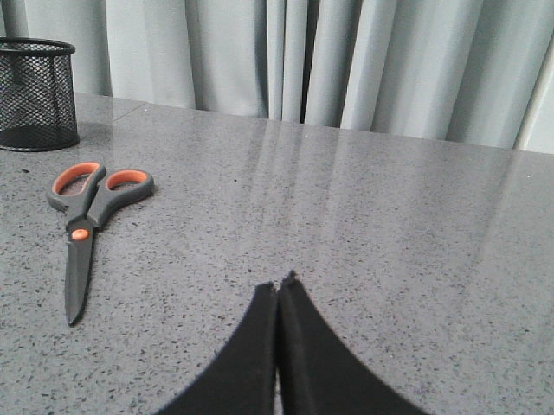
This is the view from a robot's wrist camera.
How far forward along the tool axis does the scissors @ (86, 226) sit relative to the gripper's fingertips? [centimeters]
Approximately 17.1 centimeters
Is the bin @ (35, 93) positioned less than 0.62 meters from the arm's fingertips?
Yes
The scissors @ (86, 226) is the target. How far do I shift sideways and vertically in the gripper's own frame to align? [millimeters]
Left by 131 millimeters / down by 50 millimeters
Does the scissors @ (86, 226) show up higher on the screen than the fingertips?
Yes
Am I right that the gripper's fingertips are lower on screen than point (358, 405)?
No
